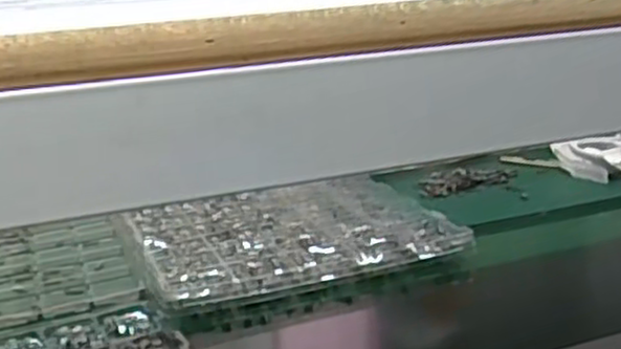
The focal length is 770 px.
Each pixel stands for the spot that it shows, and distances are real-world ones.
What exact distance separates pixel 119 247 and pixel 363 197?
46.8cm

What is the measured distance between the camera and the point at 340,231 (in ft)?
4.305

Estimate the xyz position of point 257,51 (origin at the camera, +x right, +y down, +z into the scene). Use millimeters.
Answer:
(-16, -38, 236)

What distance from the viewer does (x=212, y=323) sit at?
1132 mm

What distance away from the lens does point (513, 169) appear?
5.486 feet

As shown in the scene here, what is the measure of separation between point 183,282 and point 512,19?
92.5cm

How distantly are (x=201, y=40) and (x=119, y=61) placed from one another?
25mm

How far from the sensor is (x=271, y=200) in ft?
4.863

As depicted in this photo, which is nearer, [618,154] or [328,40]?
[328,40]

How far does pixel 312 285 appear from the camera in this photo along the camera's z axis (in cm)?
115.9

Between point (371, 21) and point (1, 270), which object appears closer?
point (371, 21)

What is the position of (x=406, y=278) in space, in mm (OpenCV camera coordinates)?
(151, 163, 1222)

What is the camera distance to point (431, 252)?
4.004ft

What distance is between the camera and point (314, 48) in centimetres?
24.2

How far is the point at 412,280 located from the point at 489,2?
99.6 cm

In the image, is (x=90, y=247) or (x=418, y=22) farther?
(x=90, y=247)

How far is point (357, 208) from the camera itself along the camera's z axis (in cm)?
143.1

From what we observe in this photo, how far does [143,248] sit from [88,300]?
14.3cm

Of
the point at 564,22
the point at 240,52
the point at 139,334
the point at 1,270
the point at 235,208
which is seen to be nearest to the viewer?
the point at 240,52

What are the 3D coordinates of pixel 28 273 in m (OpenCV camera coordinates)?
(-0.455, 0.159, 1.242)

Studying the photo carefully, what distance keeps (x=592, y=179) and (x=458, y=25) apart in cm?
138.5

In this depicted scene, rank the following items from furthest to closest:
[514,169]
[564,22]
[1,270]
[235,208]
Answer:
[514,169], [235,208], [1,270], [564,22]

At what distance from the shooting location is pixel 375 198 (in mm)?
1465
